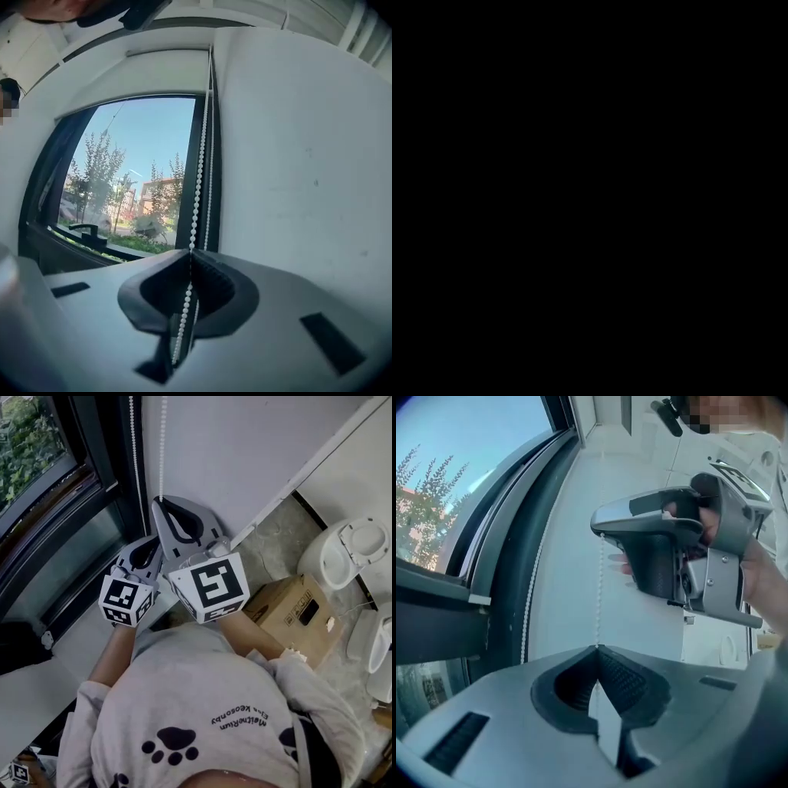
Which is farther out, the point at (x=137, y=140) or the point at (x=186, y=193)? point at (x=137, y=140)
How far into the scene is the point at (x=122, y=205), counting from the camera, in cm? 34.4
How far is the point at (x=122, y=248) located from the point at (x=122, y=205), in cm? 14.2
